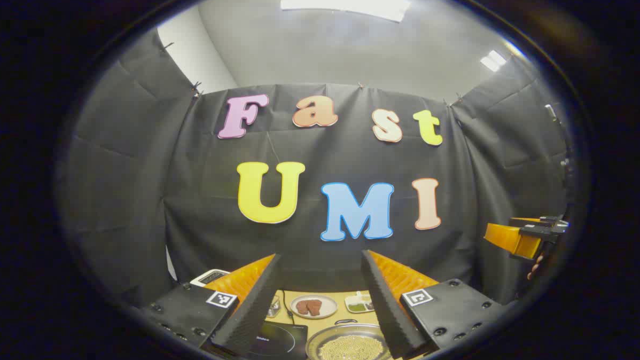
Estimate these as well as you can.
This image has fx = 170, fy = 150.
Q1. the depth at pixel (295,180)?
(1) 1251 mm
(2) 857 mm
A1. 2

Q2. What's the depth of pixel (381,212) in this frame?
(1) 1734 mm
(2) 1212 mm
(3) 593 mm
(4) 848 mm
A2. 4

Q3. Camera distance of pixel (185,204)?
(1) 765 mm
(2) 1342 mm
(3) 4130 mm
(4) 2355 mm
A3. 1

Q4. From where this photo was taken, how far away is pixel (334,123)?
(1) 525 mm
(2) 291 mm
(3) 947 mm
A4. 3

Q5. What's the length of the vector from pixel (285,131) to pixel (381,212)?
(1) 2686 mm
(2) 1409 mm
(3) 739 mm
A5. 3

